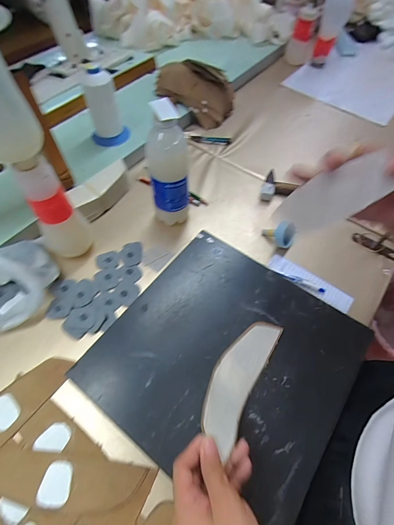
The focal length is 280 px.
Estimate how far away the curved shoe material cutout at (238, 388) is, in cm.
35.1
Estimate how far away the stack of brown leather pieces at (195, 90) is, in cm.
67.9
